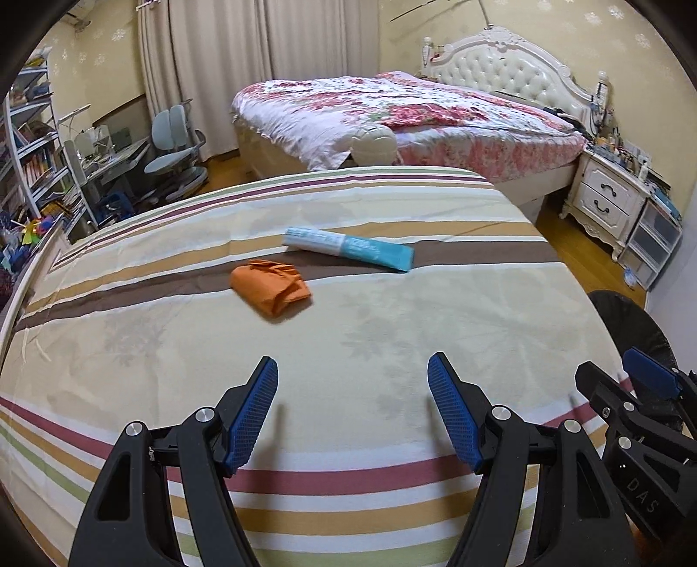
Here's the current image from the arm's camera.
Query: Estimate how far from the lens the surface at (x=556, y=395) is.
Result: approximately 11.5 centimetres
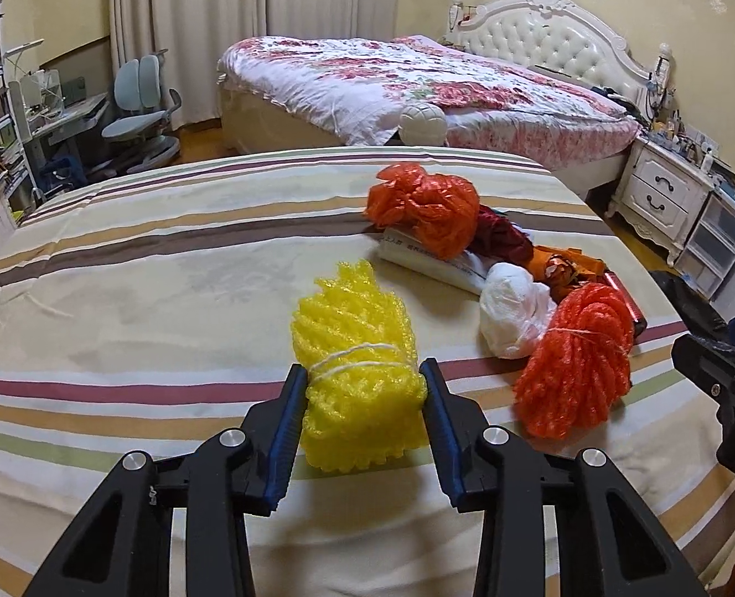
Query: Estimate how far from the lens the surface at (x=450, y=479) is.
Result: approximately 7.1 centimetres
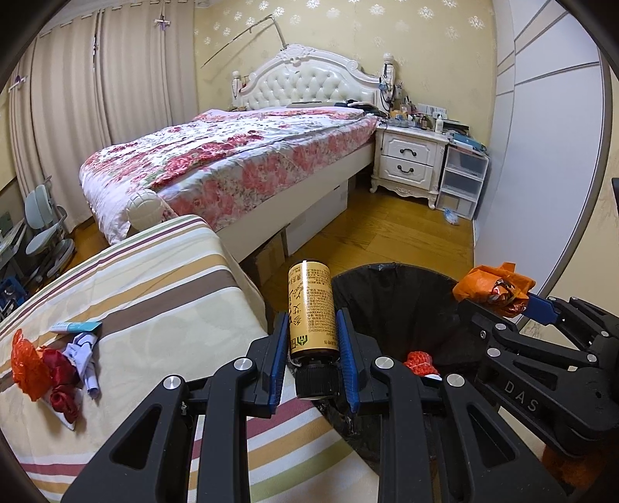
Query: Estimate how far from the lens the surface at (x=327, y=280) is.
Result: approximately 12.3 centimetres
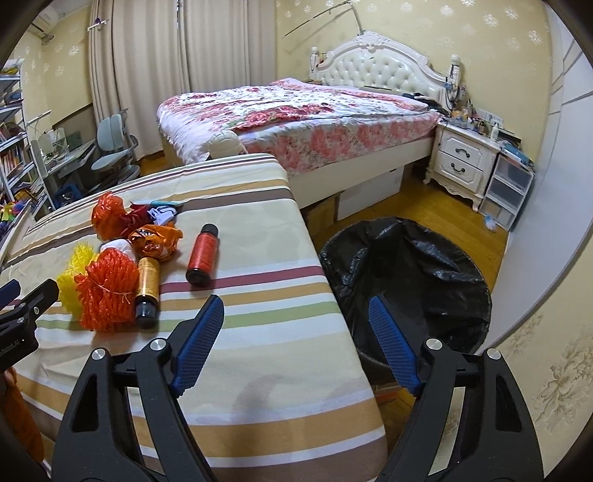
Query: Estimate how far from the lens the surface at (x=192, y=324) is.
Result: approximately 8.1 centimetres
